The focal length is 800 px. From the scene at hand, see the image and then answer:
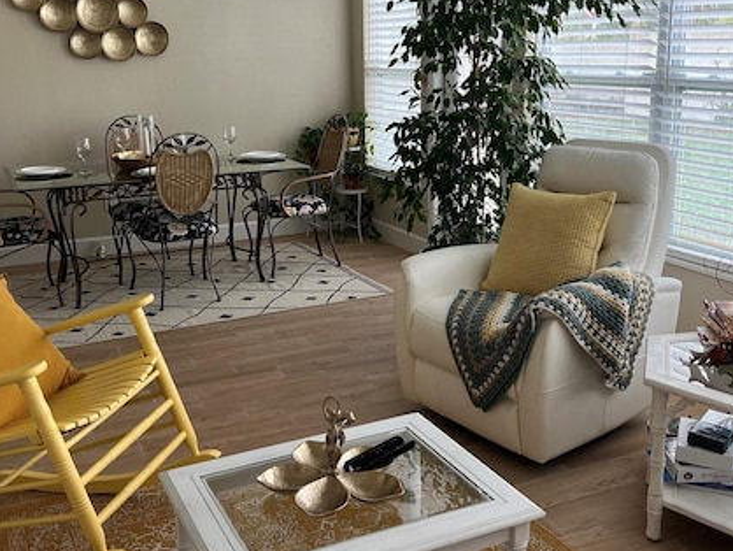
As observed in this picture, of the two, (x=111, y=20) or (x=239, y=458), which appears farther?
(x=111, y=20)

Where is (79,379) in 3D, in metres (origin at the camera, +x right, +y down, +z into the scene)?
(-0.92, 0.33, 2.57)

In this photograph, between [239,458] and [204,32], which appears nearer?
[239,458]

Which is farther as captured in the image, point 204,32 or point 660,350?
point 204,32

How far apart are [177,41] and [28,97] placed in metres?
1.14

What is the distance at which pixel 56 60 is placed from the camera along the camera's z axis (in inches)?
215

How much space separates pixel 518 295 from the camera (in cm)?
314

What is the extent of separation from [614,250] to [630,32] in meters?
1.48

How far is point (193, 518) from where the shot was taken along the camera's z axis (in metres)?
1.71

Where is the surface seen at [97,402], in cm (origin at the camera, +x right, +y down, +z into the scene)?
(-77, 36, 229)

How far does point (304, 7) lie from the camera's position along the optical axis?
6.19 m

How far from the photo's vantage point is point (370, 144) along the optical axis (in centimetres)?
633

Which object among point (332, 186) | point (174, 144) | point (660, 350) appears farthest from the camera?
point (332, 186)

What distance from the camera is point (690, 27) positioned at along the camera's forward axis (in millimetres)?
3660

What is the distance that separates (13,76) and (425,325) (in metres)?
3.84

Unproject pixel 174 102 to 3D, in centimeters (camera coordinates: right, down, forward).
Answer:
(-144, -130, 591)

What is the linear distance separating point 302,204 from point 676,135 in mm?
2448

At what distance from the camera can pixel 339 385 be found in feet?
11.8

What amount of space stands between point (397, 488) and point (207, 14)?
4896 millimetres

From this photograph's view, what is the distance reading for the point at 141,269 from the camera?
554 cm

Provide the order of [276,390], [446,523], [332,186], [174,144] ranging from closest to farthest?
[446,523]
[276,390]
[174,144]
[332,186]

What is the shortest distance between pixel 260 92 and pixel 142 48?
3.18 ft

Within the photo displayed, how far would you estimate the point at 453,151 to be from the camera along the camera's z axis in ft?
12.5
